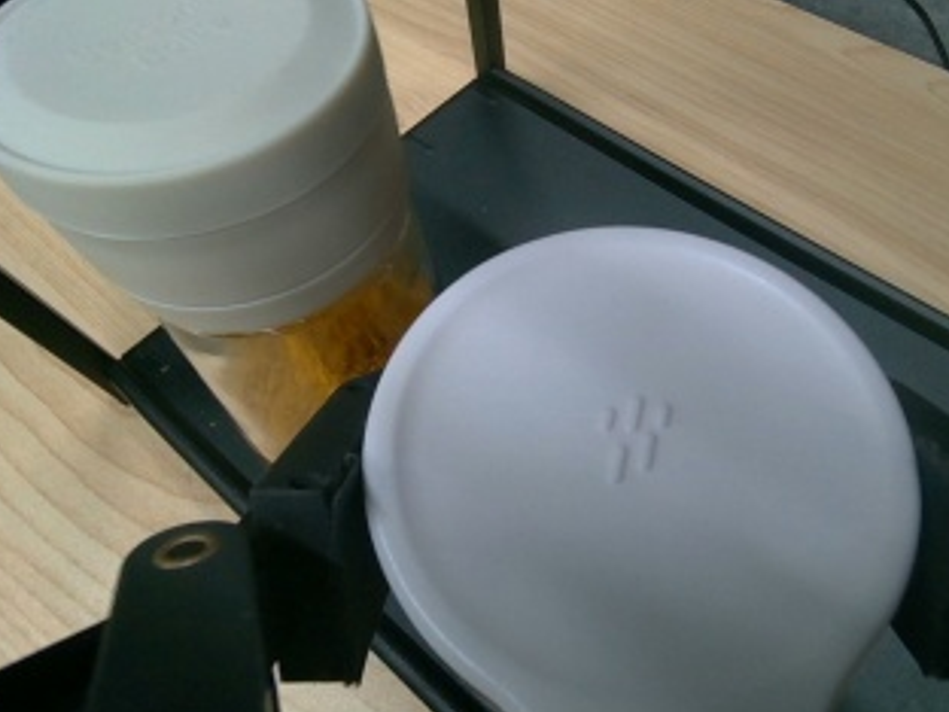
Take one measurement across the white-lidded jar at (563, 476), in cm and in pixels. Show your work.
Physical size ≈ 5.0 cm
Opposite edges: (366, 476), (917, 476)
Apparent size = 917 - 366 = 551 px
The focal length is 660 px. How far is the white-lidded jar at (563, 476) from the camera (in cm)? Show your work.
Distance from the camera = focal length · physical size / apparent size = 660 · 5.0 / 551 = 6.0 cm
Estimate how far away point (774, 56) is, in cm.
32.0
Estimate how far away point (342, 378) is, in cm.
13.3
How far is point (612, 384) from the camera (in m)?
0.06
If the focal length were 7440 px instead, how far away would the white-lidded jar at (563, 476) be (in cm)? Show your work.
Distance from the camera = focal length · physical size / apparent size = 7440 · 5.0 / 551 = 67.5 cm
